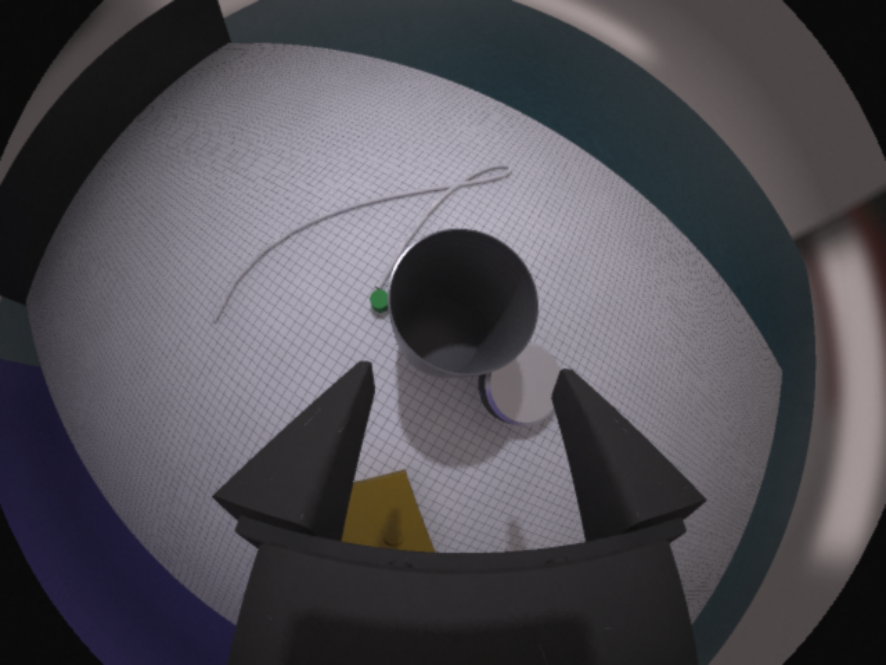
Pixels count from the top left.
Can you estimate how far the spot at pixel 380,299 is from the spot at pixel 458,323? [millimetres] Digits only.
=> 87
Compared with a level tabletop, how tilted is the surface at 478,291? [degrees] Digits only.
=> 87
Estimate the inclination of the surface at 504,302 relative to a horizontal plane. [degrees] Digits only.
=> 88
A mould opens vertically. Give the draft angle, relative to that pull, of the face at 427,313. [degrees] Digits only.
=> 90
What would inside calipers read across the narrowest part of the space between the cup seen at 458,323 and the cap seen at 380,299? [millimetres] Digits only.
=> 18
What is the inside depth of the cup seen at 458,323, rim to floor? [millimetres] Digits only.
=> 132
